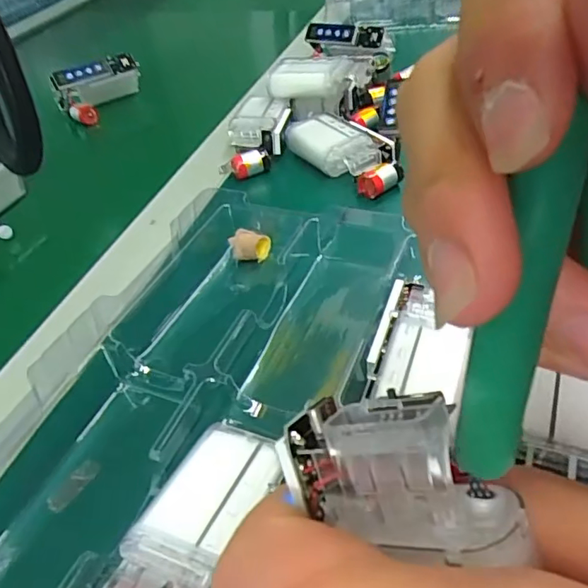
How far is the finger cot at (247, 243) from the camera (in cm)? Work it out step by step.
Edge pixels: (228, 242), (271, 242)
True size ≈ 2.6 cm
Apparent size = 271 - 228 = 43 px
Focal length ≈ 530 px
Distance from the camera = focal length * true size / apparent size = 530 * 2.6 / 43 = 32.0 cm
